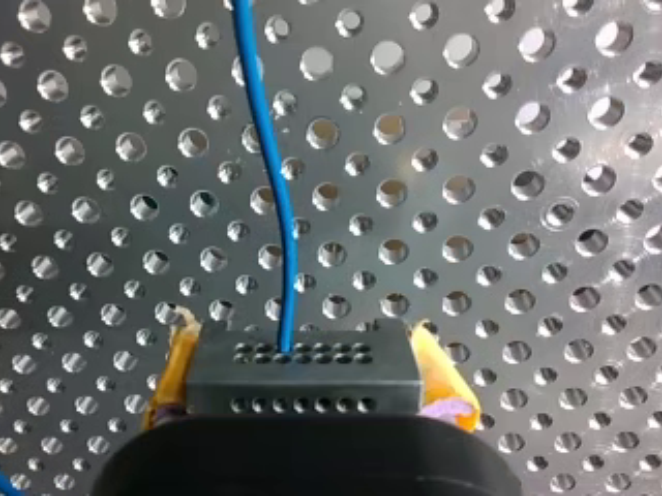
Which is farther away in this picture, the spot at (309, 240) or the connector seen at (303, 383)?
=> The spot at (309, 240).
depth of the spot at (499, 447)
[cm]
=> 23.5 cm.
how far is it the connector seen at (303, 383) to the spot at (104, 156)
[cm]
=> 11.8 cm.
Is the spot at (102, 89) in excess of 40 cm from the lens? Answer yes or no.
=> No.
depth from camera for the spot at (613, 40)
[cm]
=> 17.5 cm.
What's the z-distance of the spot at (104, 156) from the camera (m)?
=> 0.194 m.
